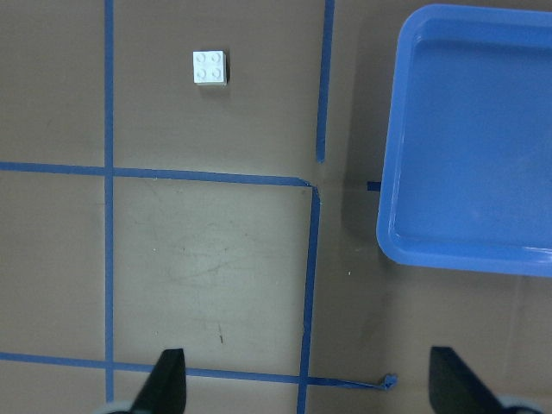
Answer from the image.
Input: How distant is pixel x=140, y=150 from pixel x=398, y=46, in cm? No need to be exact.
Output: Measured in 3D, the distance from pixel x=398, y=46 to pixel x=140, y=150 is 30 cm.
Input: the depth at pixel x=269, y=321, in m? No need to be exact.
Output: Pixel x=269, y=321 lies at roughly 0.48 m from the camera.
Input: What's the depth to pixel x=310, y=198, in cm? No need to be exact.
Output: Along the camera's viewing axis, pixel x=310, y=198 is 46 cm out.
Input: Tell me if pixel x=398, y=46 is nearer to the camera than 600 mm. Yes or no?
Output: Yes
